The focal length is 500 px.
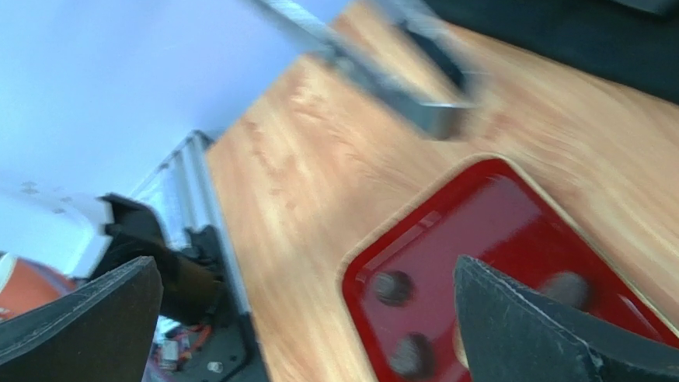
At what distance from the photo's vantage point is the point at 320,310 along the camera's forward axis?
0.433 metres

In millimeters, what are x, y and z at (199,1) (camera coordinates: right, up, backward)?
(-180, 242, -639)

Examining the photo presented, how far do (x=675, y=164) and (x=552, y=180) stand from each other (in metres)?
0.071

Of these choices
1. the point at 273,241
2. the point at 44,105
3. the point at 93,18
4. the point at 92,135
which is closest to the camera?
the point at 273,241

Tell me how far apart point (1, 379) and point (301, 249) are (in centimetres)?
41.9

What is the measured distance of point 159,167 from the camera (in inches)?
30.00

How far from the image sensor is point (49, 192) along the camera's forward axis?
1.303 feet

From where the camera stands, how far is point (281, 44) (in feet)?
2.328

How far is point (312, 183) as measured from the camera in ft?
1.725

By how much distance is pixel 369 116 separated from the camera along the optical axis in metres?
0.523

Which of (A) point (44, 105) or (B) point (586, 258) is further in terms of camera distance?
(A) point (44, 105)

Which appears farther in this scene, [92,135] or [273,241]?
[92,135]

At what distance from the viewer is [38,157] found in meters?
0.685

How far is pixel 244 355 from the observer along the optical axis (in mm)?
447

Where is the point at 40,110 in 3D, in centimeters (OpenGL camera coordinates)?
(-40.1, 10.8, -64.8)

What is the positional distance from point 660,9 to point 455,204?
187 millimetres

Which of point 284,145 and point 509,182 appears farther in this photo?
point 284,145

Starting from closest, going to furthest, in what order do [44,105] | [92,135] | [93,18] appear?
[93,18] → [44,105] → [92,135]

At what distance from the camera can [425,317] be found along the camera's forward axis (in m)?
0.367

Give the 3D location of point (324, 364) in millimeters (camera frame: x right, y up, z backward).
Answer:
(-13, -142, -402)

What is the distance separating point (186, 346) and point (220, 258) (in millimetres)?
101

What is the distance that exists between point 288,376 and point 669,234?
29.4 cm

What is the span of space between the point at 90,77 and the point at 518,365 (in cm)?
68.1
